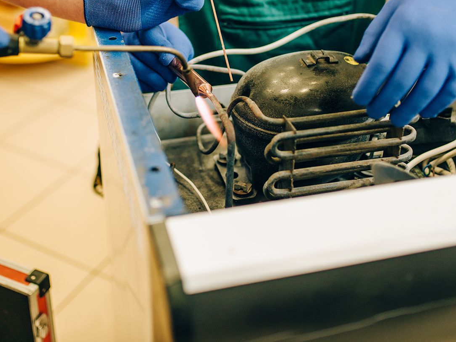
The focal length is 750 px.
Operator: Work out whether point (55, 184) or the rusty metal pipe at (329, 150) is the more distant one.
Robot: point (55, 184)
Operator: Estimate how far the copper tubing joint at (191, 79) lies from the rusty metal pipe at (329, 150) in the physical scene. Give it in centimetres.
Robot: 18.8
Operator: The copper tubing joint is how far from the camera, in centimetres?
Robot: 88.7
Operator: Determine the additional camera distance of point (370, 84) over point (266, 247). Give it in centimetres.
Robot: 18.6
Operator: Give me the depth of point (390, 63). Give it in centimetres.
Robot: 83.8
